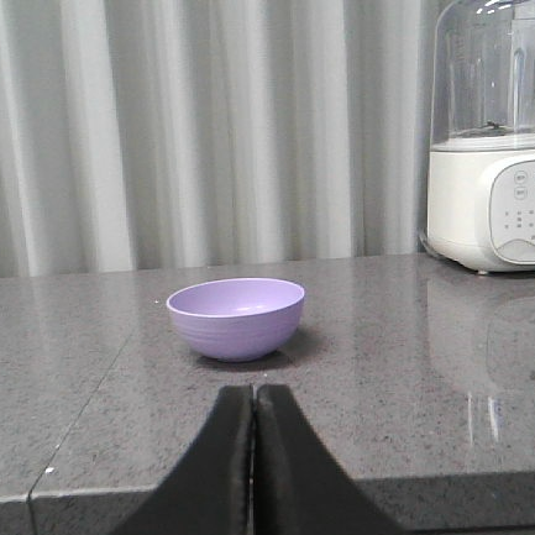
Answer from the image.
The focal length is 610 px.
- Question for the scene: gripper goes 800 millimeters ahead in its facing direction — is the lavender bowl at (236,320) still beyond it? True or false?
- false
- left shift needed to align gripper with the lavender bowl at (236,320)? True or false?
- true
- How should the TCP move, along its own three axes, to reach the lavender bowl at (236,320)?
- left by 16 millimeters; down by 154 millimeters; forward by 377 millimeters
